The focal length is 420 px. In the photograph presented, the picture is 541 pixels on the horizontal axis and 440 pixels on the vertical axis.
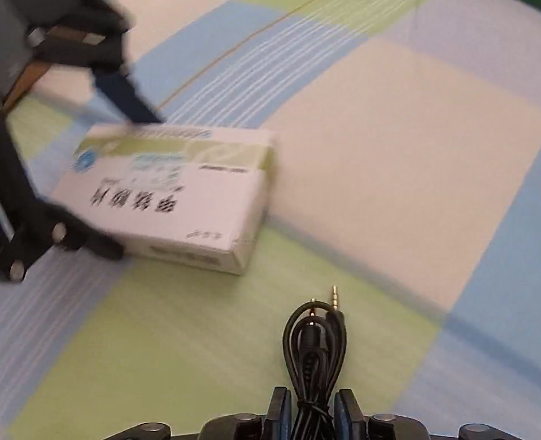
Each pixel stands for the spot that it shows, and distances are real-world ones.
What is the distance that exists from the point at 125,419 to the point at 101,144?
0.491 feet

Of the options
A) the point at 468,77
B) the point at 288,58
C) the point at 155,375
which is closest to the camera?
the point at 155,375

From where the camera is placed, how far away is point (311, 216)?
212mm

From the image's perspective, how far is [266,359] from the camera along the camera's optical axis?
177mm

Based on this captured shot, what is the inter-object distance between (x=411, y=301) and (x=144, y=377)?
0.418 ft

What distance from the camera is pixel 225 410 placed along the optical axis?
6.55 inches

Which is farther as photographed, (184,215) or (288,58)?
(288,58)

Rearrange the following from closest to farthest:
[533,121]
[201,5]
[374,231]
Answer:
[374,231], [533,121], [201,5]

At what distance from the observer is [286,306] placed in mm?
188

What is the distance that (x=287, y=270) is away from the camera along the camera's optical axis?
198mm

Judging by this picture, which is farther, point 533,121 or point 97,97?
point 97,97

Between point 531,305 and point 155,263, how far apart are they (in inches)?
7.37

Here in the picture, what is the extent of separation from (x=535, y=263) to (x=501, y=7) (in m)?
0.27

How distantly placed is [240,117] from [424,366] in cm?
17.9

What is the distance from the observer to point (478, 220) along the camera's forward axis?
197 millimetres

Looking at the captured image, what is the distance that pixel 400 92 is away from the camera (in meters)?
0.25

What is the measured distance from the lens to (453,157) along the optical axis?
0.22m

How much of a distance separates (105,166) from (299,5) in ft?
0.72

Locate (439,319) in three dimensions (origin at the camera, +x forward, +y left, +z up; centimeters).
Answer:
(17.3, -7.5, -4.3)

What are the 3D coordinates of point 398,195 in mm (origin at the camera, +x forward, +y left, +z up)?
(212, -65, 14)

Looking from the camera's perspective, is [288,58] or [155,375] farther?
[288,58]

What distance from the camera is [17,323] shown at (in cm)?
20.6

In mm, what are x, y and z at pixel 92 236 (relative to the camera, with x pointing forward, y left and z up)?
(183, 82, -5)
